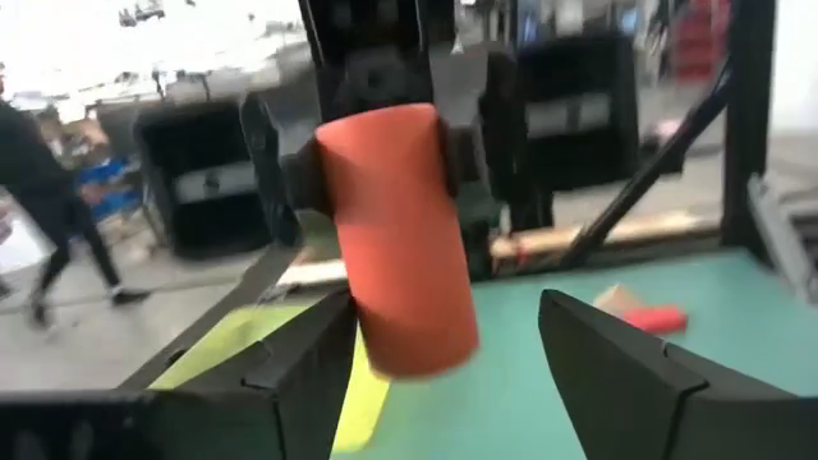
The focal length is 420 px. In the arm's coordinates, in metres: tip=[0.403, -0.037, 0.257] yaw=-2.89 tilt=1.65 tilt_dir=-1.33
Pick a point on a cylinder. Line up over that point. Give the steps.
Cylinder: pixel (396, 244)
Going straight down, the gripper lands at: (450, 305)
Offset right in the picture ≈ -0.010 m
Offset up in the picture ≈ -0.011 m (measured in the arm's xy plane; from this camera angle, the point appears above the landing spot)
Picture right, in the arm's axes = (cos(yaw), sin(yaw)) = (cos(-2.89), sin(-2.89)) = (-0.969, -0.249)
Picture up, in the arm's axes = (-sin(yaw), cos(yaw)) = (0.249, -0.969)
Move = offset right · picture right + offset up · picture up = -0.010 · (-0.969, -0.249) + (-0.011) · (0.249, -0.969) = (0.007, 0.013) m
New position = tip + move = (0.403, -0.037) + (0.007, 0.013) = (0.410, -0.024) m
Distance to move = √(0.007² + 0.013²) = 0.015 m
Lined up already (within 0.02 m)? 0.015 < 0.02, so yes
